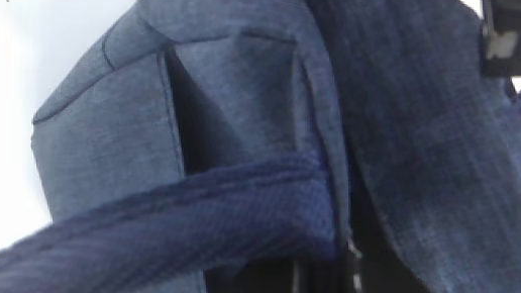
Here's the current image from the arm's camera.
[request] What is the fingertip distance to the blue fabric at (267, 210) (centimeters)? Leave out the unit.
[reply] 3.4
